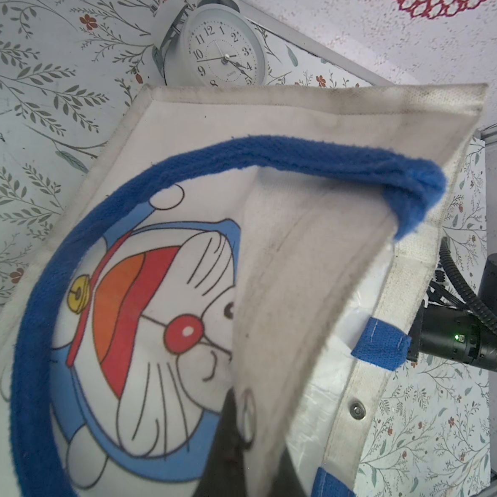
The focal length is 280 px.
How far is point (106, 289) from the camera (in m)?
0.150
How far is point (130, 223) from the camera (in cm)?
16.5
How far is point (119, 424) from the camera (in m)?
0.120
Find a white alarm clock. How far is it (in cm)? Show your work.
Position in the image: (208, 49)
Endpoints: (153, 42), (256, 36)
Apparent size = sqrt((256 - 153)^2 + (42 - 36)^2) = 103 px
Real size: about 11.5 cm
Depth = focal length * real size / apparent size = 280 * 11.5 / 103 = 31.3 cm
